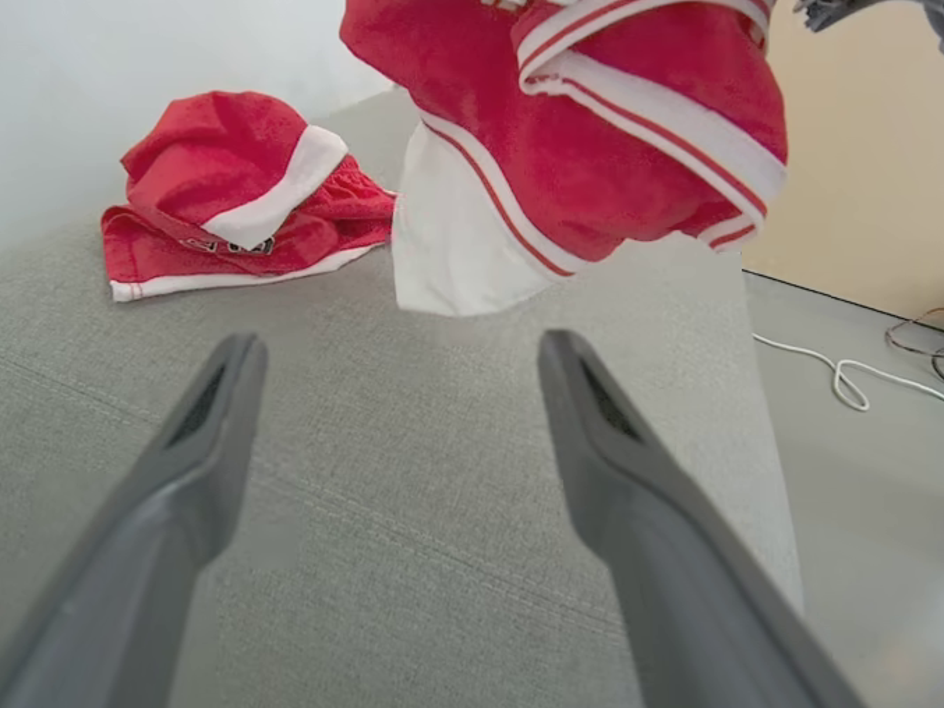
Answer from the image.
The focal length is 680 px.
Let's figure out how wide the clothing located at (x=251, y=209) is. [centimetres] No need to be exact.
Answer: 16
